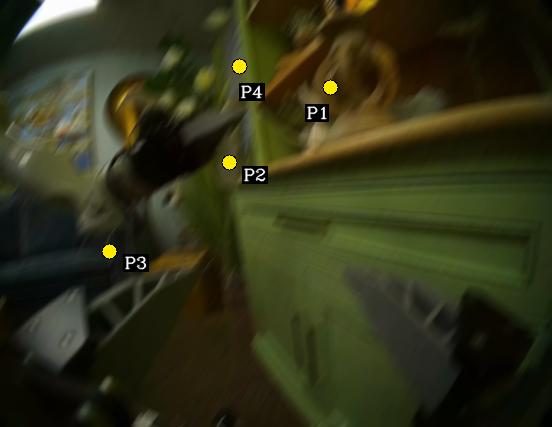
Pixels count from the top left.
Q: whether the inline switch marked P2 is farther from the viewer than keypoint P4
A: No
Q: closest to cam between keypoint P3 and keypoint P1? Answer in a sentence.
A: Of keypoint P3 and keypoint P1, the lower depth value goes to keypoint P1.
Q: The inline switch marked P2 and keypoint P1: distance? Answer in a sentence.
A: Keypoint P1 lies at a distance from the inline switch marked P2 of about 21.4 cm.
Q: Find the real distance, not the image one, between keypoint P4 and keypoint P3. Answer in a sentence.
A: The distance separating keypoint P4 and keypoint P3 is roughly 155.0 cm.
